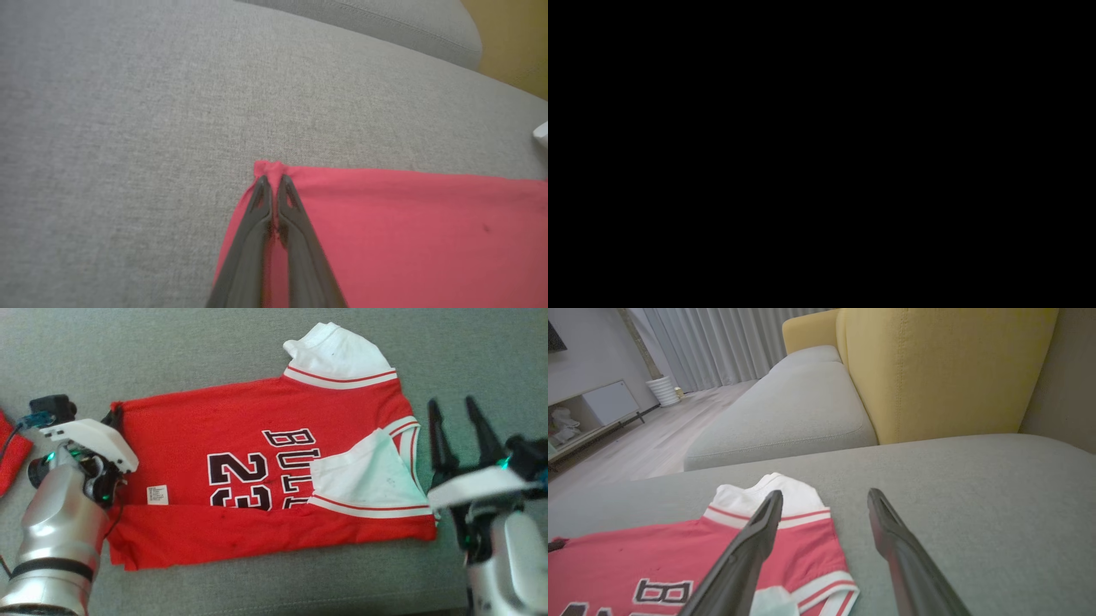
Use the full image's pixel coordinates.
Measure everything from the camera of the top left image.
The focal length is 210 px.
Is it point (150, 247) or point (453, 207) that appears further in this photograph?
point (453, 207)

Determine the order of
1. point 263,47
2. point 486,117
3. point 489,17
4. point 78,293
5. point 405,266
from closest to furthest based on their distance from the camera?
1. point 78,293
2. point 405,266
3. point 263,47
4. point 486,117
5. point 489,17

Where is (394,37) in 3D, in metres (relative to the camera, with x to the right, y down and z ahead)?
(0.210, -0.220, 0.356)

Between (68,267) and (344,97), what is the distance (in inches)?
6.77

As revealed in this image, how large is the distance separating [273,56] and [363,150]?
0.306 feet

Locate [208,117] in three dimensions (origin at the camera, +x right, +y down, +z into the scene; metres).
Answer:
(-0.036, -0.025, 0.115)

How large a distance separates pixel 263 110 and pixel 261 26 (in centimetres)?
9.1

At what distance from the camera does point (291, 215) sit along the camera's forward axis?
80 mm

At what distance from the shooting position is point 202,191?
0.097 meters

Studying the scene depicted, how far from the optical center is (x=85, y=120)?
99 mm

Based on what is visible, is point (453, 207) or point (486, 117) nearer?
point (453, 207)

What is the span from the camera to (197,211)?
9.3 centimetres

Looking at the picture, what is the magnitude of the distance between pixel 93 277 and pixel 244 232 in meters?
0.061

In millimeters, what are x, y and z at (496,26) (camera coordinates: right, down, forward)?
(496, -307, 429)

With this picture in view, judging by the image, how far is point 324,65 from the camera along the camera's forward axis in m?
0.163

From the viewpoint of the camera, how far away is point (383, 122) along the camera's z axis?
0.147 m

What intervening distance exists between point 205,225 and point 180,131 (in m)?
0.051

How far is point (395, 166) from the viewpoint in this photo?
0.427ft

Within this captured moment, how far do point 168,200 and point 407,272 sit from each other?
11.9 centimetres

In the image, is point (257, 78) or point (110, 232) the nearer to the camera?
point (110, 232)

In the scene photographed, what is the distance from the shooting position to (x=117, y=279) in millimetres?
76

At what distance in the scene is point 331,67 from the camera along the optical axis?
16.4 cm

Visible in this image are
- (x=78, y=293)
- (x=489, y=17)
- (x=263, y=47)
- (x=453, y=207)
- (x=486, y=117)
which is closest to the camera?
(x=78, y=293)
